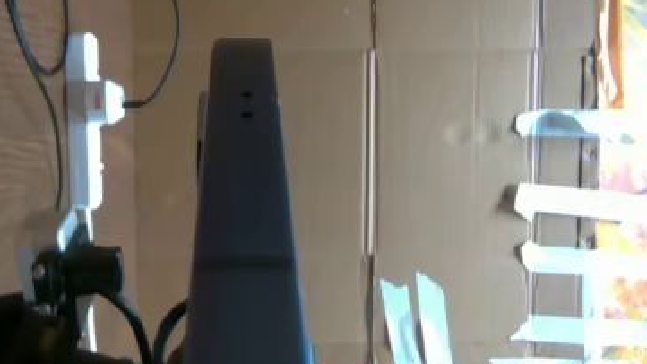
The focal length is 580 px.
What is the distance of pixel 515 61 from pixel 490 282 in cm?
41.6

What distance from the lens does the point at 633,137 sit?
3.865 ft

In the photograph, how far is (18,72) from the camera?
0.49 metres

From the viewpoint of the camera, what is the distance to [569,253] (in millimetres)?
1181

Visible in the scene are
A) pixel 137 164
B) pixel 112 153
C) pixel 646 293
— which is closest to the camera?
pixel 112 153

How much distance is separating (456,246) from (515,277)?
0.13m

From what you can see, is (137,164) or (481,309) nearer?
(137,164)

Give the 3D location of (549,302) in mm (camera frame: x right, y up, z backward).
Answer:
(425, -229, -1185)

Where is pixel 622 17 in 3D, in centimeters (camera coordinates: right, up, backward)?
(54.8, 30.7, -115.4)

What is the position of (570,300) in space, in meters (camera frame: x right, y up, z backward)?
(0.466, -0.226, -1.191)

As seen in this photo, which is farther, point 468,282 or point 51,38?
point 468,282

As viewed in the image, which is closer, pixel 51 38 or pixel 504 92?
pixel 51 38

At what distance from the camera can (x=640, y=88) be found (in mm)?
1171

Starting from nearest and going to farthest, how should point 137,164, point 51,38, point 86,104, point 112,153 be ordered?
point 51,38 < point 86,104 < point 112,153 < point 137,164

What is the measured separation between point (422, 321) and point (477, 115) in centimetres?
40.3

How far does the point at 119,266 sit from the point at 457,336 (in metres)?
0.98

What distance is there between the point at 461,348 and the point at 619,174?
1.455ft

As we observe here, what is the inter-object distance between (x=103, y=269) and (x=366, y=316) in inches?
35.52

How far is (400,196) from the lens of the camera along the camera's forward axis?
1.12m

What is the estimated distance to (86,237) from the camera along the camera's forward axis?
289 millimetres

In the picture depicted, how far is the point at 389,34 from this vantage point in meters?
1.09

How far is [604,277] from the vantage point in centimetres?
119.7

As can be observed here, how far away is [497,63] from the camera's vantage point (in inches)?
44.21
